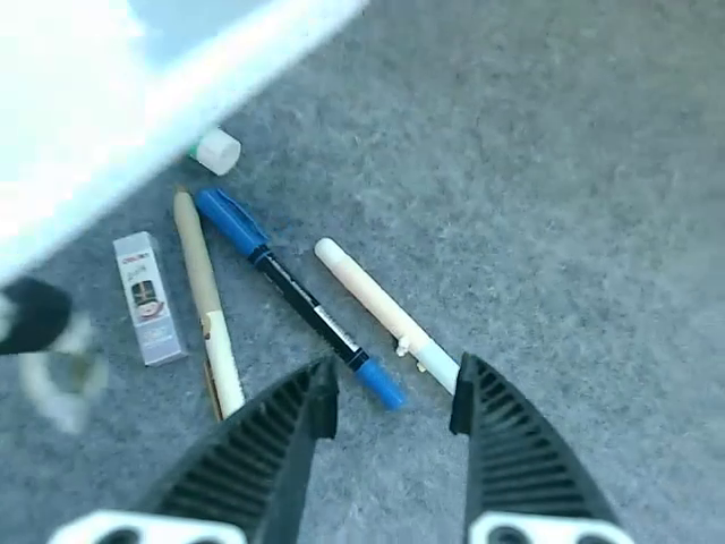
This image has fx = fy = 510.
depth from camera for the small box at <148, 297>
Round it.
23 centimeters

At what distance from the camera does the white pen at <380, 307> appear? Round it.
24 centimeters

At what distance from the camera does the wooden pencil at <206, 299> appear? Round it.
24 centimeters

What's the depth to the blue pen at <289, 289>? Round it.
24 centimeters

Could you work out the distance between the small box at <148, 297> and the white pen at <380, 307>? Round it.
11 centimeters

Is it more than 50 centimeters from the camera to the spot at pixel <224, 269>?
no

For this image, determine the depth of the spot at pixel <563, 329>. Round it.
26 centimeters

